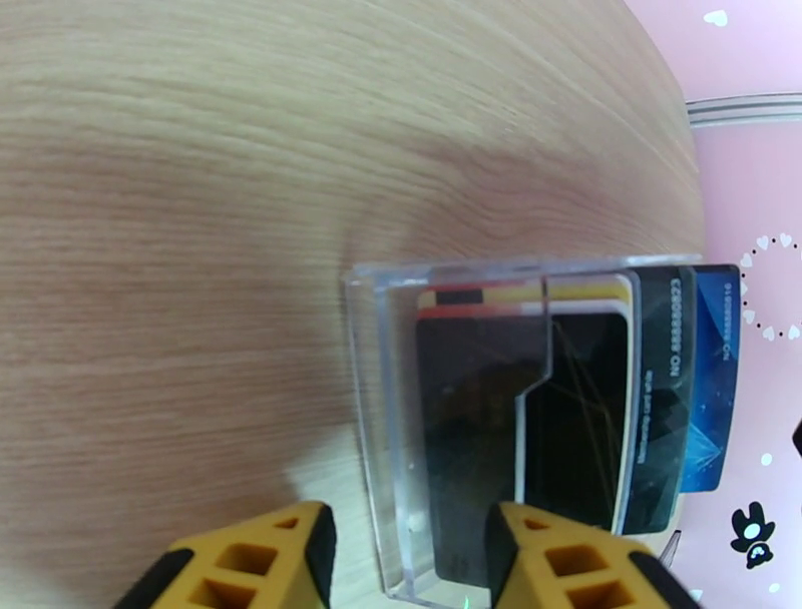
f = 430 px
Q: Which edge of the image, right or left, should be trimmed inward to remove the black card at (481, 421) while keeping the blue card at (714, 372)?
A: left
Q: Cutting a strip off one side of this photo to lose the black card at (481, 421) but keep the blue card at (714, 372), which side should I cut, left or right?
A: left
